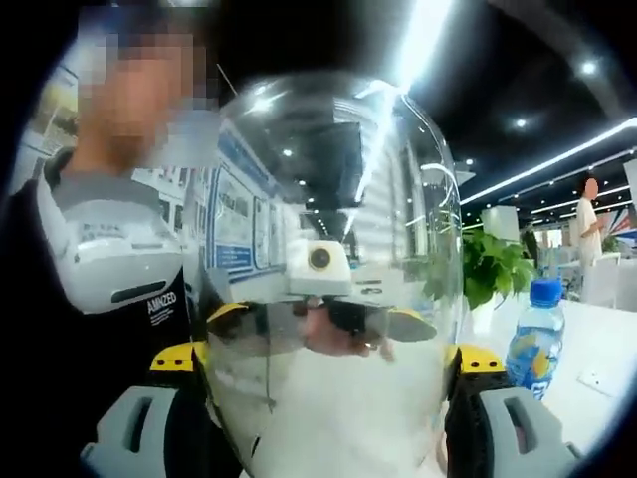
Query: camera to the point at (482, 210) distance pls
(Unit: m) Leave out the unit.
Result: 4.64
Query: Quick one: depth of the point at (475, 272) in m? Leave out the unit.
Result: 0.46
Query: Depth check: which is nearer the camera, the point at (463, 158) or the point at (501, 223)?
Result: point at (463, 158)
Query: What's the camera depth reading for the point at (487, 157) in m? Leave out the unit.
Result: 2.60
Query: What's the camera depth reading for the point at (458, 159) in m? Leave out the unit.
Result: 2.91
Query: Camera distance of the point at (476, 201) in m? Leave out the unit.
Result: 4.30
Query: Roughly how far is the point at (476, 201) from the point at (482, 210) in the actual scene in m? Leave out the unit.
Result: 0.64
